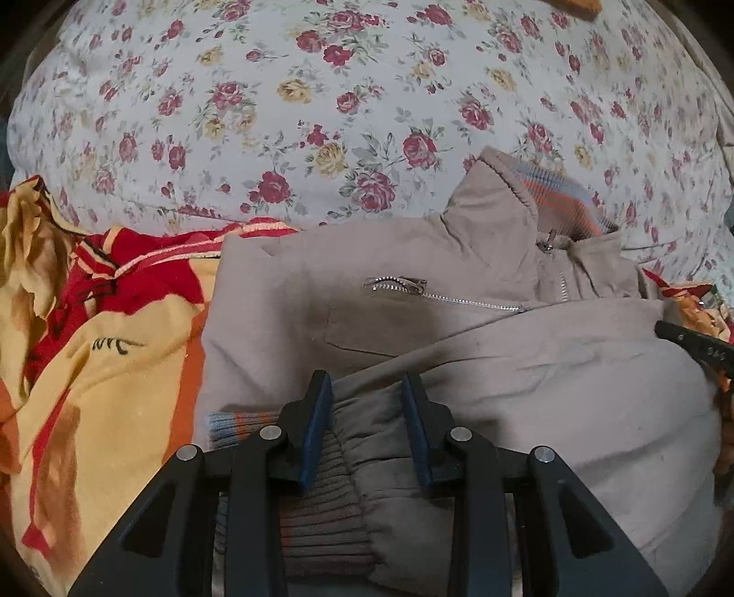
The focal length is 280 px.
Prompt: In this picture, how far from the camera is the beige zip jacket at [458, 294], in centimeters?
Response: 16.3 centimeters.

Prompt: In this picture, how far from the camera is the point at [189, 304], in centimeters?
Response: 15.8 centimeters.

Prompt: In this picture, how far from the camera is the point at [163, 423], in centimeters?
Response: 10.5 centimeters.

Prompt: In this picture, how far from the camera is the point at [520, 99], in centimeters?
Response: 16.6 centimeters.

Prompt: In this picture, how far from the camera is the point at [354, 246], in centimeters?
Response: 17.5 centimeters.

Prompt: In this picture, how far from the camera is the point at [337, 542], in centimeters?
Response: 7.5 centimeters.

